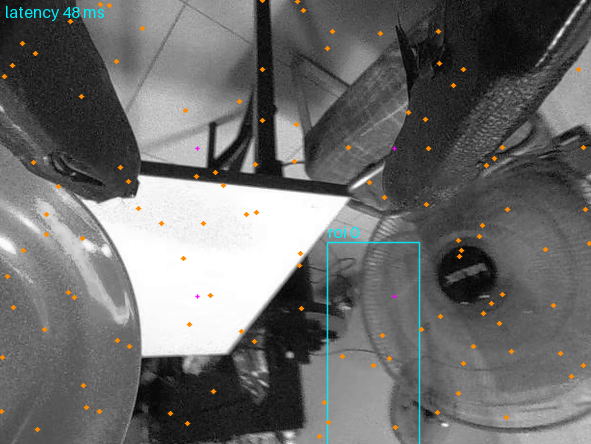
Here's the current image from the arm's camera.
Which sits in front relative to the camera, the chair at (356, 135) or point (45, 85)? point (45, 85)
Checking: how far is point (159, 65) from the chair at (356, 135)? roughly 54.6 cm
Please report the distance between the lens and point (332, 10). roughly 88.2 cm
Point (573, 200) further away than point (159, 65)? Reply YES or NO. NO
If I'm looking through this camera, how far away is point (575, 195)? roughly 60.6 cm
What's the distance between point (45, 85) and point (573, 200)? roughly 71.1 cm
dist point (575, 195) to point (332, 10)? roughly 62.6 cm
